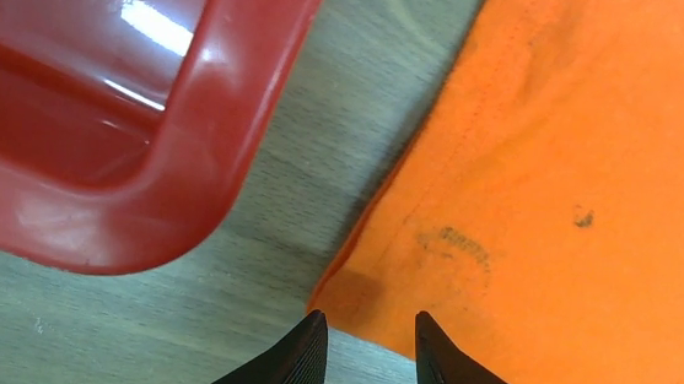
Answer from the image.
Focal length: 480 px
Q1. The orange cloth at <577, 209> is where the red tray at <141, 72> has to end up. Which way does it move, left or right?
A1. right

Q2. To get to the orange cloth at <577, 209>, does the red tray at <141, 72> need to travel up or down in the frame?
A2. down

